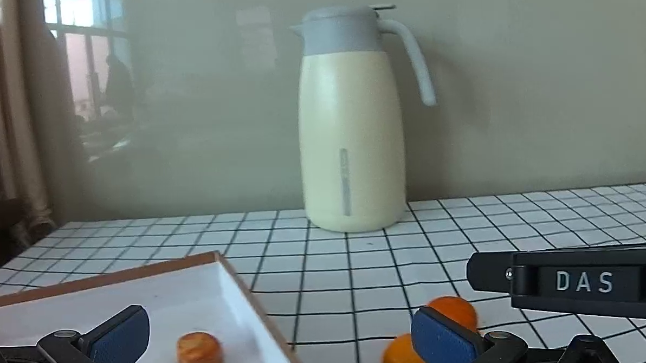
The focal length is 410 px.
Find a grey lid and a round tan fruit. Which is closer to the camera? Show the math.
Grey lid: at (340, 32), depth ≈ 42.3 cm
Round tan fruit: at (200, 355), depth ≈ 25.3 cm
Depths: 25.3 < 42.3
Closer to the camera: round tan fruit
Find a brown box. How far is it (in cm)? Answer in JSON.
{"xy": [259, 317], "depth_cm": 25.8}
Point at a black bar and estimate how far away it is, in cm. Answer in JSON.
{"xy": [607, 282], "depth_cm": 8.7}
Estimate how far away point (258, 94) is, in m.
0.582
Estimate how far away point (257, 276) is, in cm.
40.6
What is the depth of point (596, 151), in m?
0.534
